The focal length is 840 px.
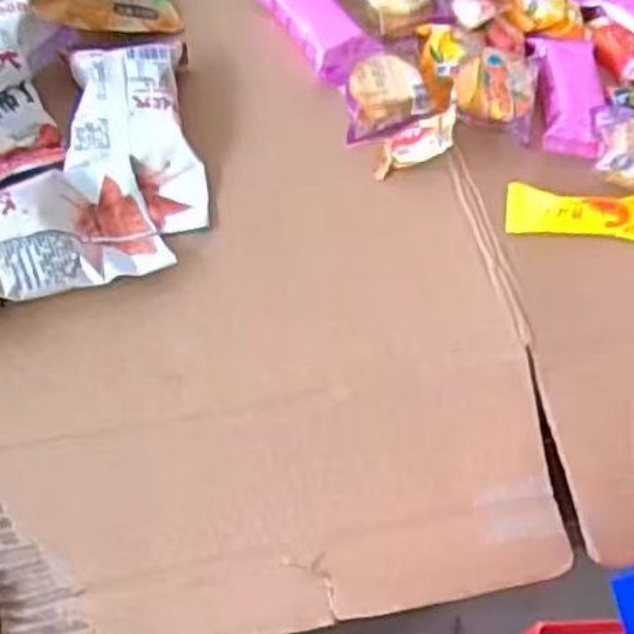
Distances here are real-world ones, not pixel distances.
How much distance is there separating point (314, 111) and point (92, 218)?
15.2 cm

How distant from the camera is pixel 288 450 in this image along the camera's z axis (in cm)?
40.5

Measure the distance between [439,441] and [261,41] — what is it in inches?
10.92

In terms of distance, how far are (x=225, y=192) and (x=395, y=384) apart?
5.86 inches

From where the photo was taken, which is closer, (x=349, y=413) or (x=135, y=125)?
(x=349, y=413)

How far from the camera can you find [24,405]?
39.6 centimetres

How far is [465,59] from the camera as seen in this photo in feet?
1.673

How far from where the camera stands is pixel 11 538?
38.0cm

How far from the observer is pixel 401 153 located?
1.563ft

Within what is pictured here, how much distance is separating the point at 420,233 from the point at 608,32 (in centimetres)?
20.6

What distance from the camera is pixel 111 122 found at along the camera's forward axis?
46.1 centimetres

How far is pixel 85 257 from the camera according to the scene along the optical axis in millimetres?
416

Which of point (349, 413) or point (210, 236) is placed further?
point (210, 236)

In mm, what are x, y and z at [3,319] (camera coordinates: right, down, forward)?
(-159, 1, 417)

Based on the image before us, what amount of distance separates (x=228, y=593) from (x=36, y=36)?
334mm

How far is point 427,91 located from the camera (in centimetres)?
49.2

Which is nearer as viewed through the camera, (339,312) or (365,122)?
(339,312)

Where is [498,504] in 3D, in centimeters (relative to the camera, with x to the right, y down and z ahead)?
(8.9, 9.2, 41.0)

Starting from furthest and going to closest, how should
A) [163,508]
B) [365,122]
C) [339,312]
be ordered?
[365,122], [339,312], [163,508]

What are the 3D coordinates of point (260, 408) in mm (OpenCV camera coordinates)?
(-28, 45, 409)

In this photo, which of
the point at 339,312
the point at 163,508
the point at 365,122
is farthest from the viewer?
the point at 365,122

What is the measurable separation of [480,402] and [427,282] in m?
0.071

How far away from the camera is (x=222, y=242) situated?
45.5cm
